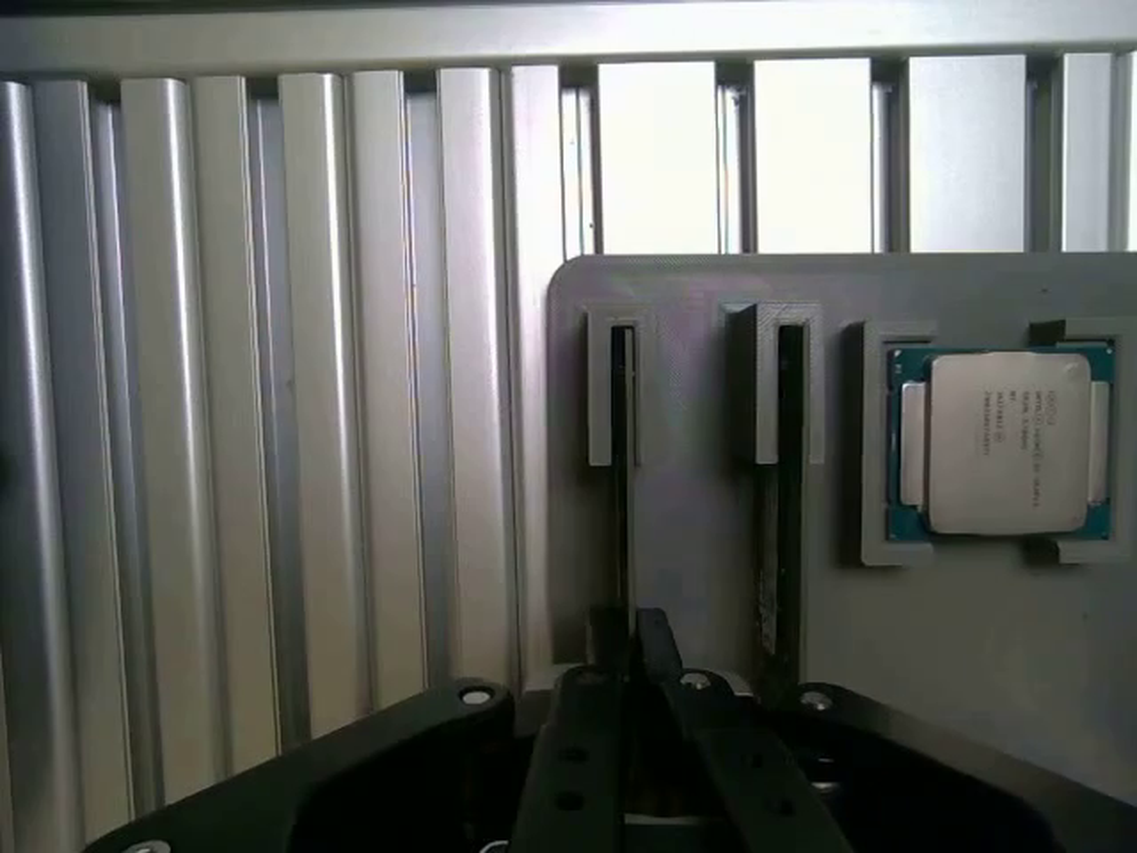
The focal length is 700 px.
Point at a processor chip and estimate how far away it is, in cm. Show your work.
Position in the image: (1008, 413)
Endpoints: (1008, 352), (1008, 534)
Size in the image = 534 - 352 = 182 px
Actual size ≈ 4.2 cm
Depth = focal length × actual size / size in the image = 700 × 4.2 / 182 = 16.2 cm
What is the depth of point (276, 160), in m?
0.182
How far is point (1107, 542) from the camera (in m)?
0.164
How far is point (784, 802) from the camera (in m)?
0.075
